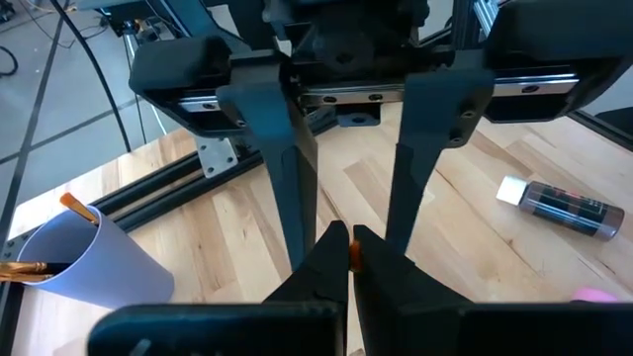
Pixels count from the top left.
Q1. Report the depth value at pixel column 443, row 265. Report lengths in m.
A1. It's roughly 0.320 meters from the lens.

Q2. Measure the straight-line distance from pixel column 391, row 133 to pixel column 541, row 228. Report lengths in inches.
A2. About 8.4 inches, straight-line.

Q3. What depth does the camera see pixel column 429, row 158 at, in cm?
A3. Pixel column 429, row 158 sits about 11.5 centimeters away.

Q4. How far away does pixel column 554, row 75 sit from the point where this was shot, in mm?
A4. The depth is 118 millimeters.

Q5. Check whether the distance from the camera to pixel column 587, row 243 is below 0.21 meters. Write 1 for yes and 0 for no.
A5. 0

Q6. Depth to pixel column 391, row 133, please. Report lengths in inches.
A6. The camera is 17.7 inches from pixel column 391, row 133.

